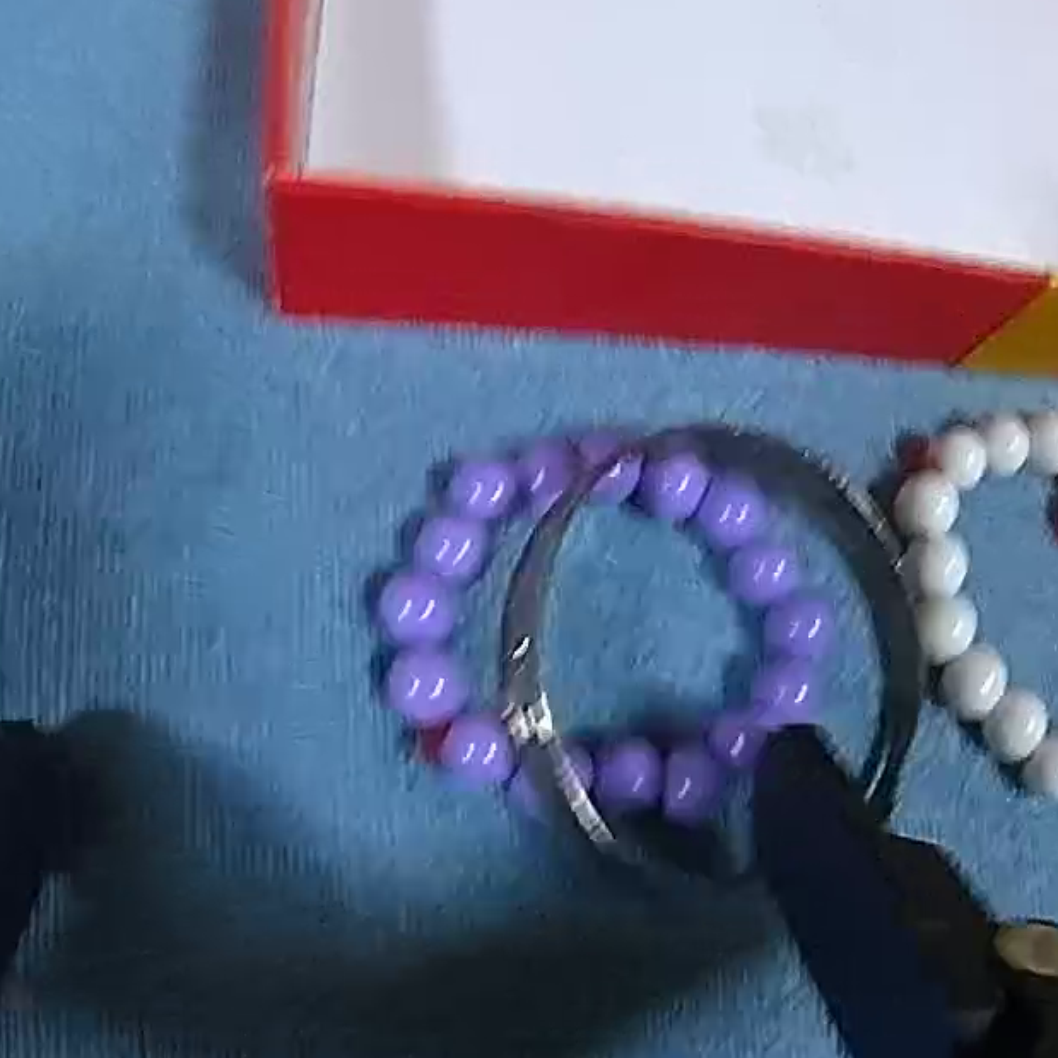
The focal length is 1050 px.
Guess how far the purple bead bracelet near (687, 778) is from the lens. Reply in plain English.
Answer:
I'd say 120mm.
